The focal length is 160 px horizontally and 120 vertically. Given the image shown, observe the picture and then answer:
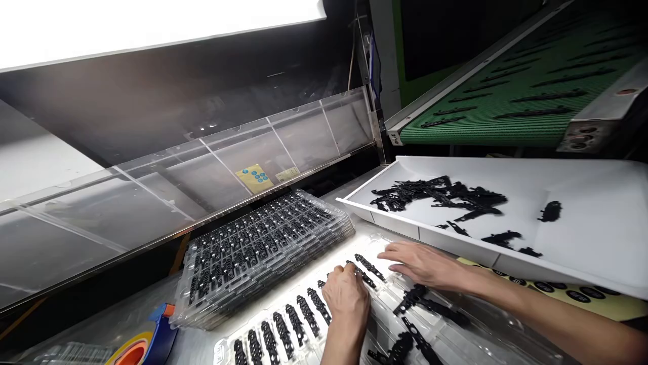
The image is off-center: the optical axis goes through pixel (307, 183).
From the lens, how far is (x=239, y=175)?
1.833 feet

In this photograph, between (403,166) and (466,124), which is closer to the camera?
(466,124)

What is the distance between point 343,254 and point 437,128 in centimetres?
51.8

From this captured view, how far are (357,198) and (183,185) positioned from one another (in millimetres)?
583

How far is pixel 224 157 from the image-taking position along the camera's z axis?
0.515 meters

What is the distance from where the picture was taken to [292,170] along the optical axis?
63.9cm

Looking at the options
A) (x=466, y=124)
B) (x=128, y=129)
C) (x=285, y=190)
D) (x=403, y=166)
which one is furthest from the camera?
(x=285, y=190)

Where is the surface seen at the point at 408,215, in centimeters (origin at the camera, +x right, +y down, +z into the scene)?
(30.5, 12.7, 48.4)

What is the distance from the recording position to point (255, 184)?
0.596 metres

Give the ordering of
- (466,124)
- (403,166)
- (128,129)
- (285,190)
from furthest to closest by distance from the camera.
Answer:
(285,190)
(403,166)
(128,129)
(466,124)

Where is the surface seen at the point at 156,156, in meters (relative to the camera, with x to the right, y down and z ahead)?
(-0.415, -0.102, 0.435)

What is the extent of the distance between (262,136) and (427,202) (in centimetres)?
60.5

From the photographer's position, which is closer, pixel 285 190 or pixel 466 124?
pixel 466 124

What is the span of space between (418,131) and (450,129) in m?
0.076

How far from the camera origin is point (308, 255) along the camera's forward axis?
1.476 ft

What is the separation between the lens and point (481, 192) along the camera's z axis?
0.470m

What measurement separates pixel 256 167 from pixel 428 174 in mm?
653

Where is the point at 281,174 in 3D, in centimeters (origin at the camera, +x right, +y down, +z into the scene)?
(-10.4, -5.0, 62.6)

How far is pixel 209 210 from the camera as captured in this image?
0.572m

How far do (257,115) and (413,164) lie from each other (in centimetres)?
66.0

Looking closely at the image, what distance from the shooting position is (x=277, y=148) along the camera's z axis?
0.576 metres

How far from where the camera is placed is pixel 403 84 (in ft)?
2.392
